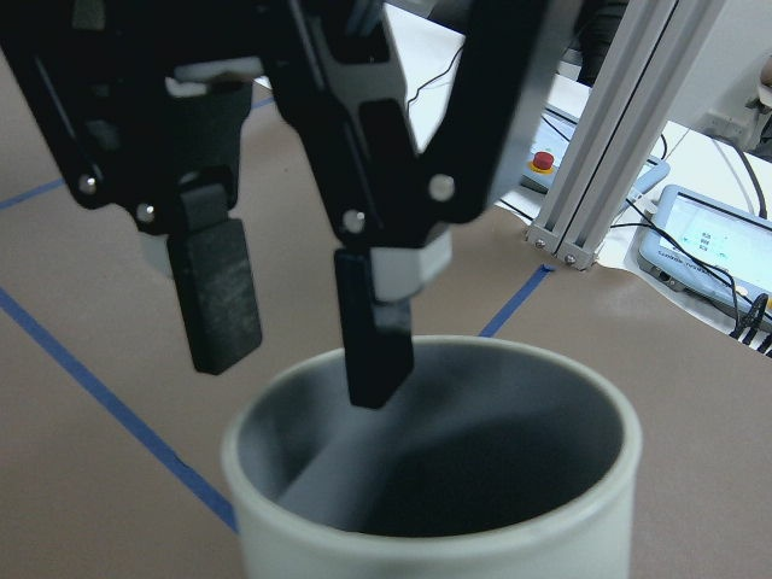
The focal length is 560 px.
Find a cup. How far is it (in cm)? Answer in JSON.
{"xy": [495, 469], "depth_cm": 15.1}
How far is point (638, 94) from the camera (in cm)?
42.9
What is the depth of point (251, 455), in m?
0.123
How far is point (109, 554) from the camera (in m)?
0.305
